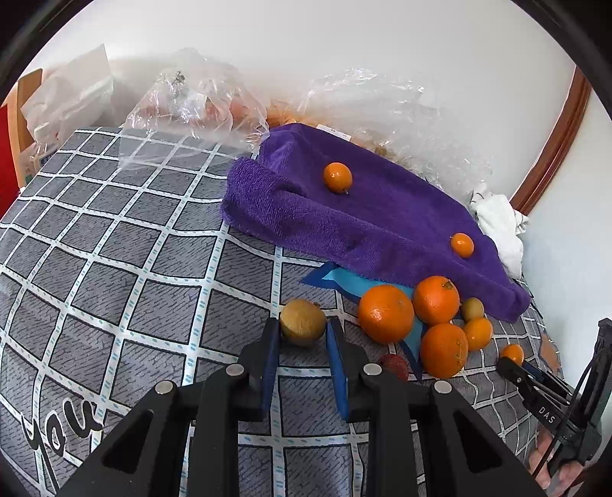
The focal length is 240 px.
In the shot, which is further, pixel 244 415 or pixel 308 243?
pixel 308 243

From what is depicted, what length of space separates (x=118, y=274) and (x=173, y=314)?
0.046 m

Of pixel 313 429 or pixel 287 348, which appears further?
pixel 287 348

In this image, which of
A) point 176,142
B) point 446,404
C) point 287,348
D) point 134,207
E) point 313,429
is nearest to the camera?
point 446,404

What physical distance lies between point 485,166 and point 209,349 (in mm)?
543

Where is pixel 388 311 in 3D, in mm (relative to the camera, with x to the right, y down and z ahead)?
(52, 27, 135)

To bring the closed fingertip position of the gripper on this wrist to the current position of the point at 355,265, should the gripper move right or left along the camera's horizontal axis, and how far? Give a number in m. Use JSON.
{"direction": "right", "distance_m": 0.041}

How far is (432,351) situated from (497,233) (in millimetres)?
370

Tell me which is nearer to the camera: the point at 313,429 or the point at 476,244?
the point at 313,429

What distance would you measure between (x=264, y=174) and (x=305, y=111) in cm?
27.1

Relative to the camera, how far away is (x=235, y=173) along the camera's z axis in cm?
14.0

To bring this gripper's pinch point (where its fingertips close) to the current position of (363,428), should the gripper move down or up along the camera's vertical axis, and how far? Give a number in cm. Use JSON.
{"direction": "down", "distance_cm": 5.3}

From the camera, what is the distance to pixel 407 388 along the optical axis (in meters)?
0.068

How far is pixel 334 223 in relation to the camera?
15.5 cm

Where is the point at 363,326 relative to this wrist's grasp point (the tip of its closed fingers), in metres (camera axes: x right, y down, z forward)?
(0.039, 0.004, 0.011)

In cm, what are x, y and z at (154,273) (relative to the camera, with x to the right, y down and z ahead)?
(-8.8, 0.5, 12.0)

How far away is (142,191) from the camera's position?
0.513ft

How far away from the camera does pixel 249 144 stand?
218 mm

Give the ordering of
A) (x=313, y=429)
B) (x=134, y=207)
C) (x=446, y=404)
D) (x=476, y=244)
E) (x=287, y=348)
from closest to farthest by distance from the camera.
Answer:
1. (x=446, y=404)
2. (x=313, y=429)
3. (x=287, y=348)
4. (x=134, y=207)
5. (x=476, y=244)

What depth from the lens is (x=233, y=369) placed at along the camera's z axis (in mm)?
75

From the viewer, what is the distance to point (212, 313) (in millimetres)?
116

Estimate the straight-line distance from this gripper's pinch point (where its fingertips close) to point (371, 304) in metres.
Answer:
0.046

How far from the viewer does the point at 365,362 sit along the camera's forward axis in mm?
81

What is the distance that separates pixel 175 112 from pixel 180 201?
5.73 inches

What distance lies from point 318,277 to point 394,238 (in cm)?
6.5

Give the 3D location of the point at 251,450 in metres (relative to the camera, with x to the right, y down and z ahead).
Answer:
(-0.023, 0.082, 0.079)

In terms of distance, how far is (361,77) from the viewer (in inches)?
11.39
